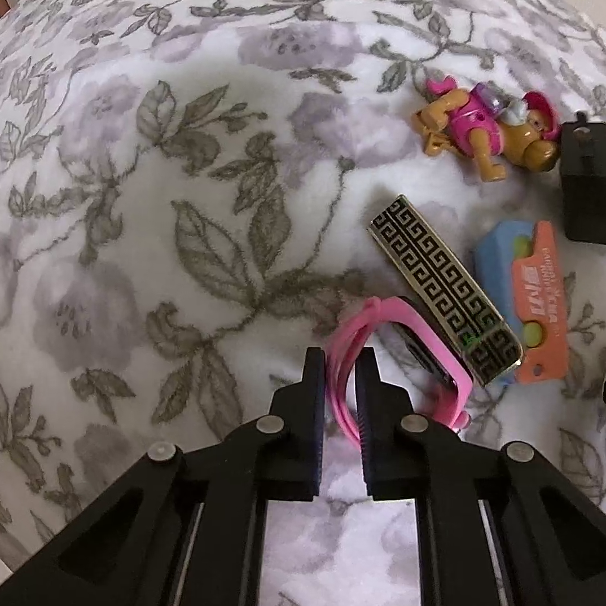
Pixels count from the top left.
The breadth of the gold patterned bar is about 2.0 cm.
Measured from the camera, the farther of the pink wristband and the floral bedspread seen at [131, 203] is the floral bedspread.
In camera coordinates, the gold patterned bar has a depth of 11.7 cm.
